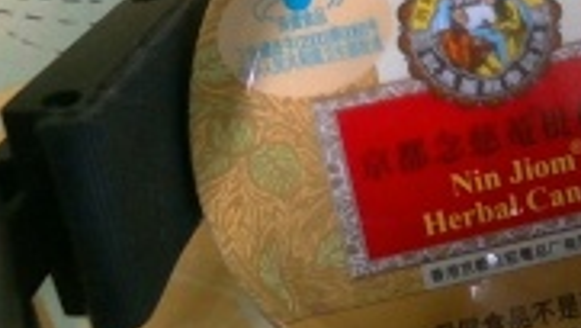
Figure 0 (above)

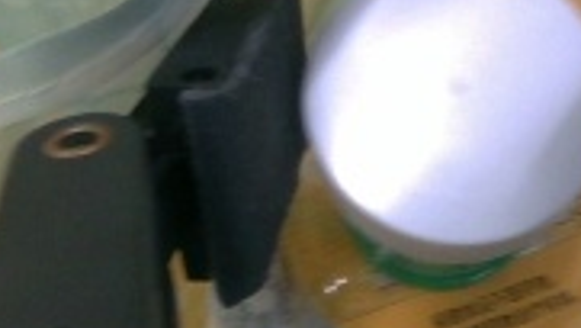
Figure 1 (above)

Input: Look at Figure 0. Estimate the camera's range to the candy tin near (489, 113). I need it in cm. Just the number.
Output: 7.6
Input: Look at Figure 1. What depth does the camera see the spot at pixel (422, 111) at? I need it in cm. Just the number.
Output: 9.0
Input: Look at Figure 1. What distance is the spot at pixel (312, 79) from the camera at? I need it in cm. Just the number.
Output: 9.0
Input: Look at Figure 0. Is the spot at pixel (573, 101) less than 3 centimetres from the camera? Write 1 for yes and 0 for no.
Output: 0
